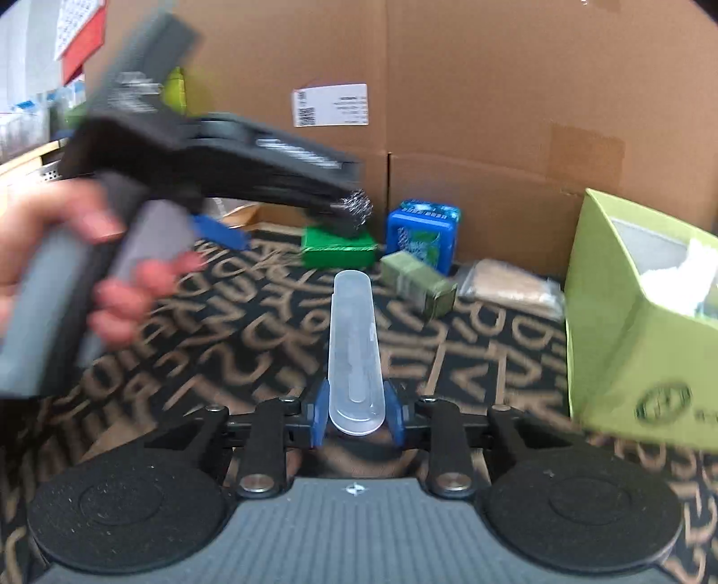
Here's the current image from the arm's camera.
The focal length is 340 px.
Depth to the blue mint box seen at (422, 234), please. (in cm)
I'd estimate 25.1 centimetres.
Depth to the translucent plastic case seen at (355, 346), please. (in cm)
I'd estimate 14.2 centimetres.
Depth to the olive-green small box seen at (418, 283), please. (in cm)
I'd estimate 22.7 centimetres.
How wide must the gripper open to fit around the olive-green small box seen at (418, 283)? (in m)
My estimate is 0.030 metres.
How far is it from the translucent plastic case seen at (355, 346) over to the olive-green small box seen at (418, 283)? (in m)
My estimate is 0.100 metres.
